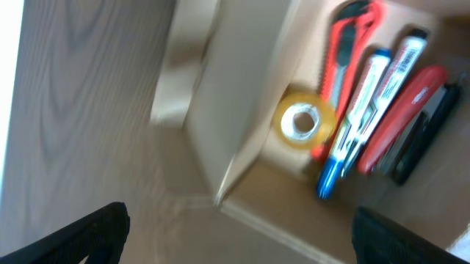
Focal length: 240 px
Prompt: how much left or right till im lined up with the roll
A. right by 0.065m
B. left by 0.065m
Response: A. right by 0.065m

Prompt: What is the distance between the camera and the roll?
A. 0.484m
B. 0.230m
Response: B. 0.230m

